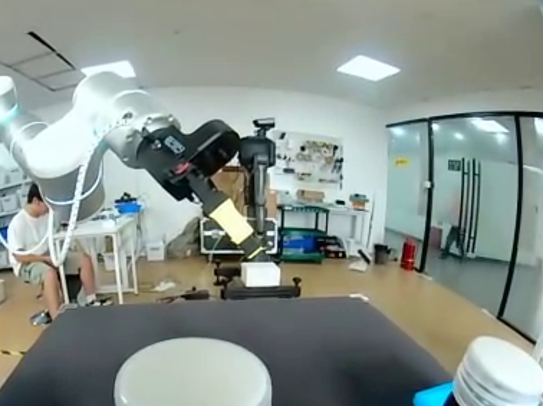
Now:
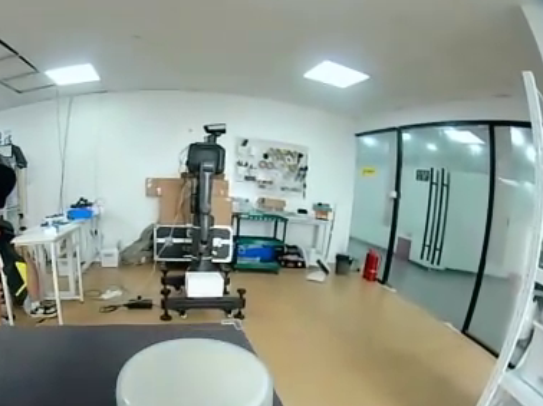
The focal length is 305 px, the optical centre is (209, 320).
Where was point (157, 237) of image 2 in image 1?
[204, 230]
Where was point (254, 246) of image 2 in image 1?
[296, 237]
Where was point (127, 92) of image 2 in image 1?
[162, 88]
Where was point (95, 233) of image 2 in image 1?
[139, 227]
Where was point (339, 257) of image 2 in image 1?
[378, 247]
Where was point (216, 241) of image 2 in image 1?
[268, 233]
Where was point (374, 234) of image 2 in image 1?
[408, 224]
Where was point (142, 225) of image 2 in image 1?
[186, 219]
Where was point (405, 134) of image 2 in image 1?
[435, 124]
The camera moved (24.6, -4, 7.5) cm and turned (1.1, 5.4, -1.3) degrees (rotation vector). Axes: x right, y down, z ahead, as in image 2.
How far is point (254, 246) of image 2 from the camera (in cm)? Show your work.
Match in image 1: (296, 237)
Lens distortion: too large to triangulate
Depth by eye ≈ 394.1 cm
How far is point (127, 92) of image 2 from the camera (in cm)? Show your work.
Match in image 1: (162, 88)
Lens distortion: too large to triangulate
Depth by eye ≈ 324.5 cm
